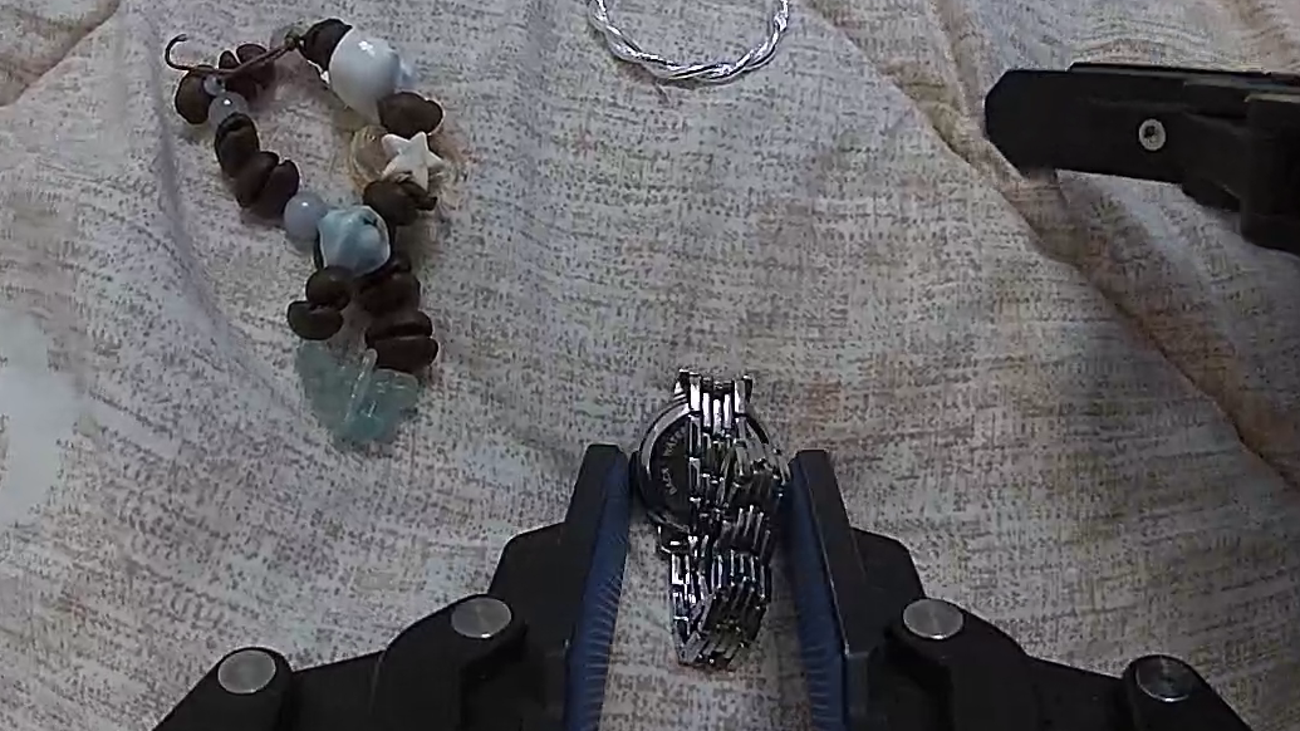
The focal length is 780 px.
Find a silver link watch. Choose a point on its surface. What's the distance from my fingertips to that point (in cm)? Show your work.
Where the fingertips would meet: pixel (703, 475), depth: about 13.1 cm
Silver link watch: pixel (709, 525), depth: about 10.1 cm
Ahead = object depth - fingertip depth = 10.1 - 13.1 = -3.0 cm
Right of the fingertips: about 0.1 cm
Down from the fingertips: about -0.1 cm
Total distance = sqrt(ahead^2 + right^2 + down^2) = sqrt((-3.0)^2 + 0.1^2 + (-0.1)^2) = 3.0 cm
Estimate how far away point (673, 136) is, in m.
0.127
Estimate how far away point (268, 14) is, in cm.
12.3
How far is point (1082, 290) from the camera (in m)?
0.125
